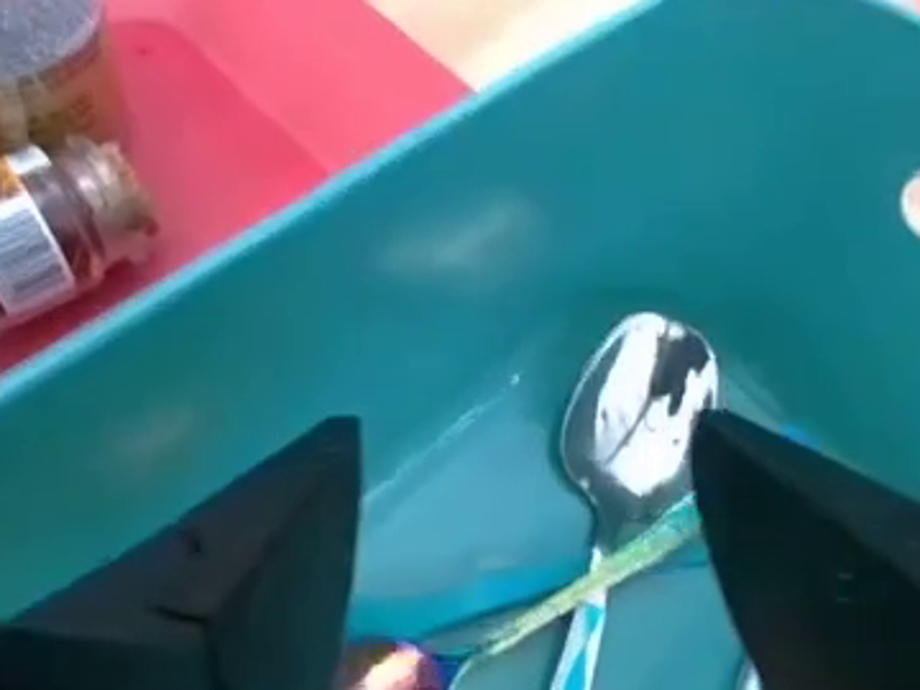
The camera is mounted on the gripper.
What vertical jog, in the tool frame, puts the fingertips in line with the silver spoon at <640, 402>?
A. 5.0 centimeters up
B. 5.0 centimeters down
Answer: B
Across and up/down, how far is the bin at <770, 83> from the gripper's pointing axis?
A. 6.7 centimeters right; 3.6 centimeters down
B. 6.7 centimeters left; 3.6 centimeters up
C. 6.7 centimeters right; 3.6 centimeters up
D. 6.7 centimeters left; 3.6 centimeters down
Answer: C
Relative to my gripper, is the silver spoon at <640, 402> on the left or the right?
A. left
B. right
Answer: B
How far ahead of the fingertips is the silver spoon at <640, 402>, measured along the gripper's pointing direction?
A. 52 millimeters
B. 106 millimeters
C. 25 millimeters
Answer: B
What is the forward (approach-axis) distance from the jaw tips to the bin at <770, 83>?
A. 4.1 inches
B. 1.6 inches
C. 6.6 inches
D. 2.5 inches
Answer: A
